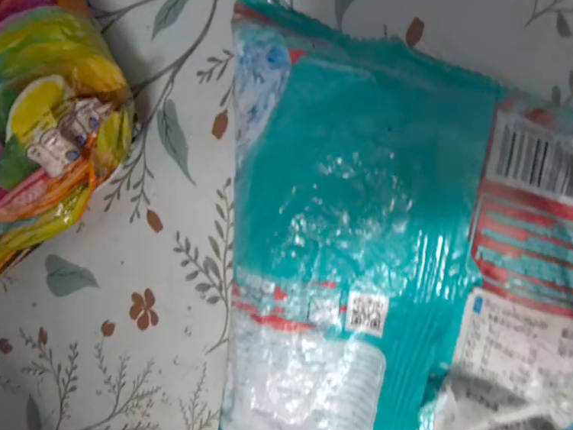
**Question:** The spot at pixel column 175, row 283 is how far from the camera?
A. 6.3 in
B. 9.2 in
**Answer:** B.

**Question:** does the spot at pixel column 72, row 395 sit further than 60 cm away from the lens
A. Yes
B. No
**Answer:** B.

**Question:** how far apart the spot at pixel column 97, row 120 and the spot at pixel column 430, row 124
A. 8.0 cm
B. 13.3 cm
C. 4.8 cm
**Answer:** B.

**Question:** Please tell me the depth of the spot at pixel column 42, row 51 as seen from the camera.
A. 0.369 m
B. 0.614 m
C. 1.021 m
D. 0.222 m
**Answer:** D.

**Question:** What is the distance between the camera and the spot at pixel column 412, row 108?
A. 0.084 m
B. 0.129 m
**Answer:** B.

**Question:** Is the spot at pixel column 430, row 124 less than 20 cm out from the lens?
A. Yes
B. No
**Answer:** A.

